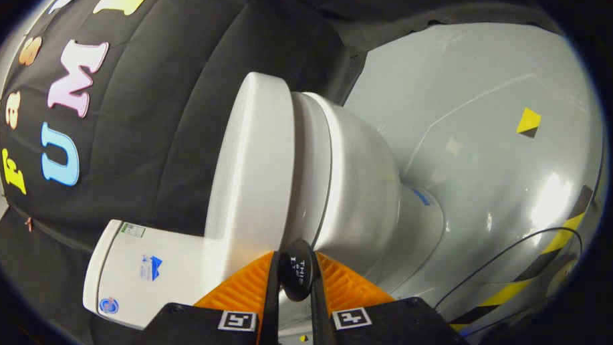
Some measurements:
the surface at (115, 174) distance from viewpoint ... 59.4 cm.
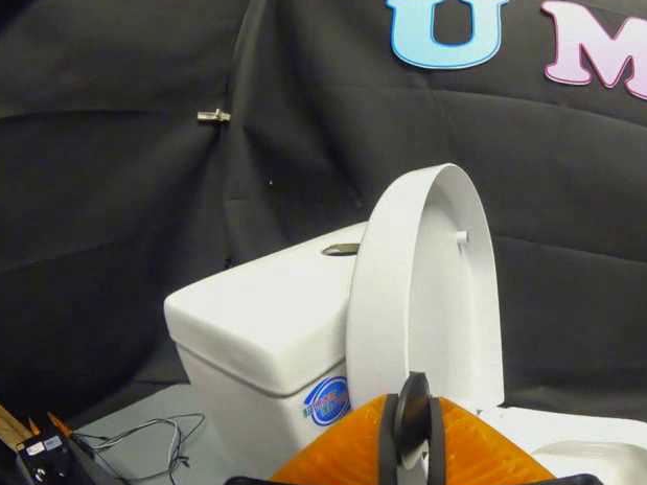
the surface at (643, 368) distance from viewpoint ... 51.1 cm.
